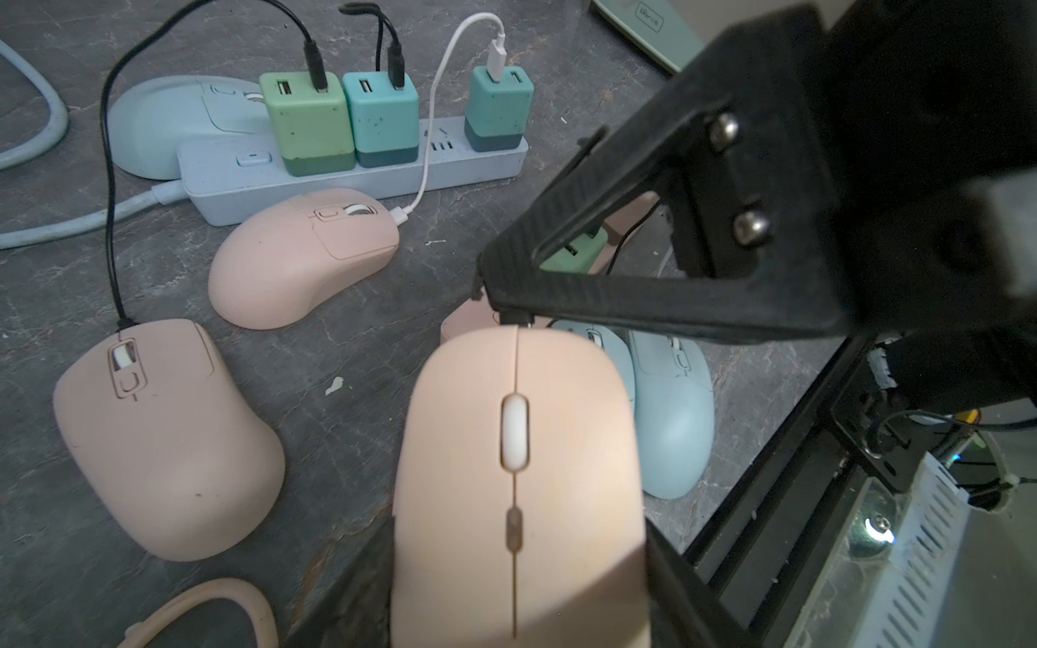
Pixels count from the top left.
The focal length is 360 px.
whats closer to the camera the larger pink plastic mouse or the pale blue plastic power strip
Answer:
The larger pink plastic mouse
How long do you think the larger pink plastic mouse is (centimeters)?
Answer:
Approx. 10.9 centimetres
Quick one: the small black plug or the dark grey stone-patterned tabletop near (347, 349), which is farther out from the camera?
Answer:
The dark grey stone-patterned tabletop
